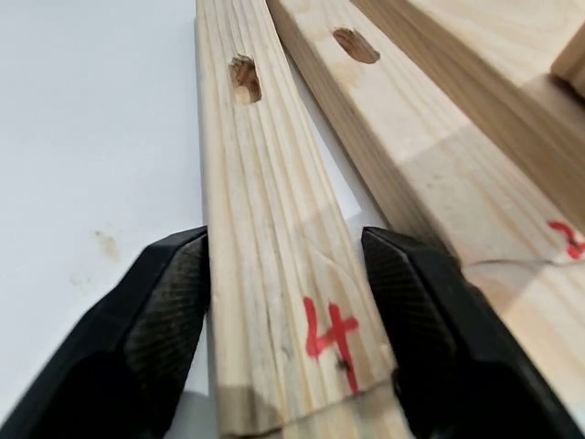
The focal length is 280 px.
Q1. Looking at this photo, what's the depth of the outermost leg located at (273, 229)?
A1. approximately 8.2 cm

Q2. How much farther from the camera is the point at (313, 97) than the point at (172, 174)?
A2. approximately 2.0 cm

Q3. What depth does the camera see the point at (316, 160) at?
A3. approximately 9.4 cm

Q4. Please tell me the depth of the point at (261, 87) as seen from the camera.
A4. approximately 11.2 cm

